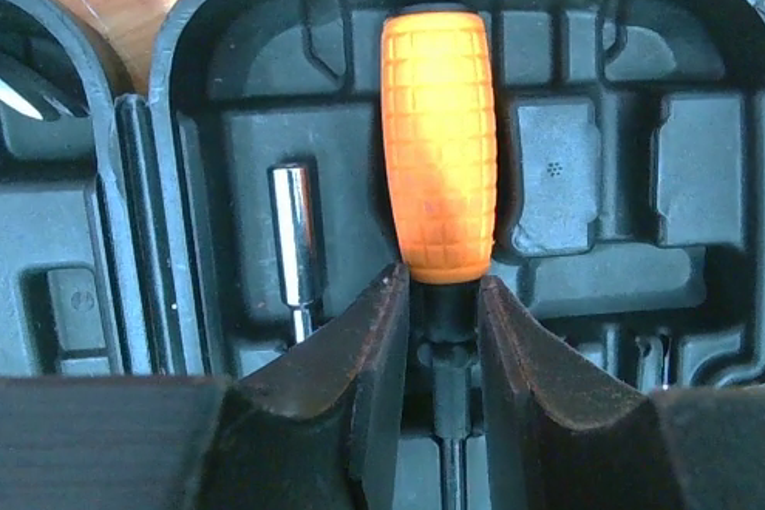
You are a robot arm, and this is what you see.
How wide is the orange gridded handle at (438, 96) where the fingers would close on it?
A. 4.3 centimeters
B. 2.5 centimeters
B
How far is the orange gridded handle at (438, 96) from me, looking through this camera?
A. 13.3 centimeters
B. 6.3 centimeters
A
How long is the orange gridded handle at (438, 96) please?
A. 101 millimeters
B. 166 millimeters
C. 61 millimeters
C
